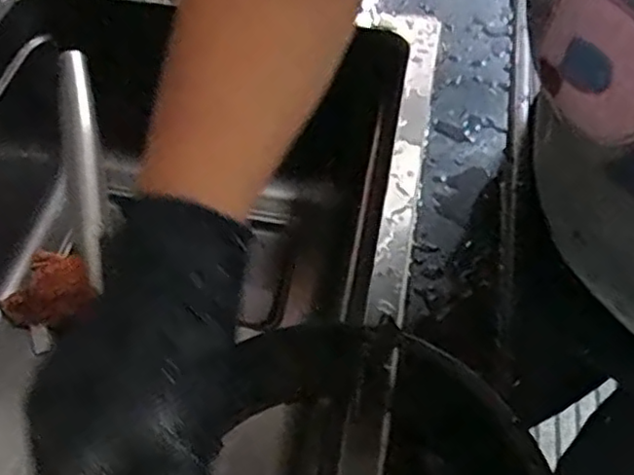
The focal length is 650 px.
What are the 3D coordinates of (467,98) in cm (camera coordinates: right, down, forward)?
(10.9, -10.3, 52.8)

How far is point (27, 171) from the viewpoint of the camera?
708 mm

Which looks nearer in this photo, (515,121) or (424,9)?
(515,121)

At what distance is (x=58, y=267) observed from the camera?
1.888 feet

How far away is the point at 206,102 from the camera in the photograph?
0.878ft

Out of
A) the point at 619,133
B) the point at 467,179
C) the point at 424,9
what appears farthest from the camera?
the point at 424,9

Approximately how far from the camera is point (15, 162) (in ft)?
2.24

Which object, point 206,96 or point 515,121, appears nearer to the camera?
point 206,96

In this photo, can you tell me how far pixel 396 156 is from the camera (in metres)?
0.48

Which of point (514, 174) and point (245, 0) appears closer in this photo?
point (245, 0)

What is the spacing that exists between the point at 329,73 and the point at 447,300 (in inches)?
6.61

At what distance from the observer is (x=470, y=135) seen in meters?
0.50

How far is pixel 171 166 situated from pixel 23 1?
1.388 ft

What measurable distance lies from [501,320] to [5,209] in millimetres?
556

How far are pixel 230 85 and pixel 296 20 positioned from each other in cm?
4.6

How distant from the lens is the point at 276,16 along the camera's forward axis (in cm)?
28.3

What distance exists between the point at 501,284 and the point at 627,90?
19.9 centimetres

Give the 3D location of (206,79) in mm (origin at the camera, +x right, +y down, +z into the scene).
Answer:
(-46, -64, 268)

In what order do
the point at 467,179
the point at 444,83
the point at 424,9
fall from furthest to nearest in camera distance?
1. the point at 424,9
2. the point at 444,83
3. the point at 467,179

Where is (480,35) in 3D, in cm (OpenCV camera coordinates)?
(12.8, -16.3, 57.4)

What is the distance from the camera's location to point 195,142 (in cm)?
26.8

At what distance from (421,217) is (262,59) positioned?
0.665 ft

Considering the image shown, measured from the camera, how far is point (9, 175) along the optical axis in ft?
2.26
